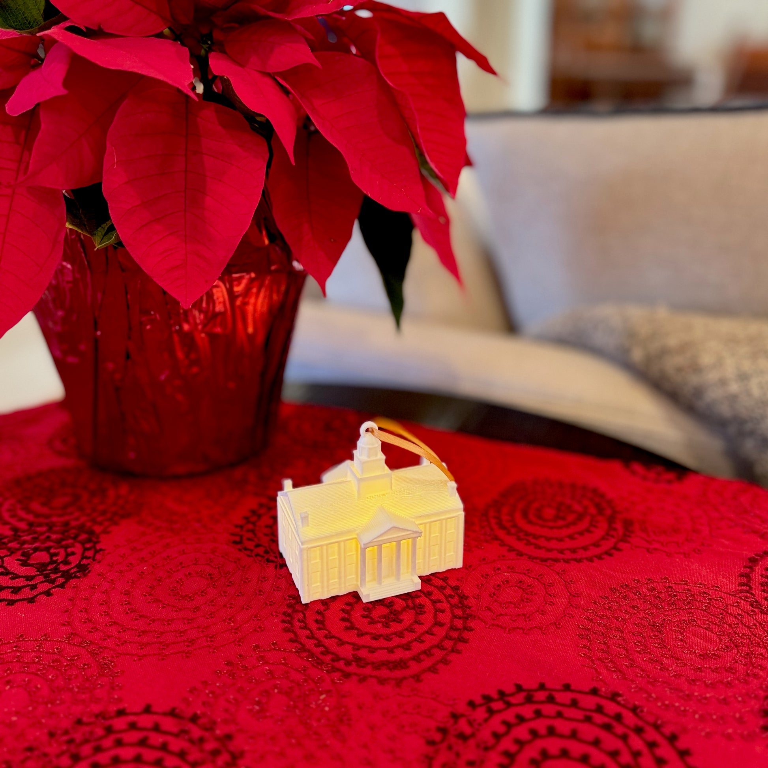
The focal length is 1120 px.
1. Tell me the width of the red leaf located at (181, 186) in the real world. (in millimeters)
74
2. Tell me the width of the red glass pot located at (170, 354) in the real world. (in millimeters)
133
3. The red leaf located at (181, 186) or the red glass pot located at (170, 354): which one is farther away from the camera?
red glass pot
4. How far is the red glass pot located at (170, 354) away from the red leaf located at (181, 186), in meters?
0.128
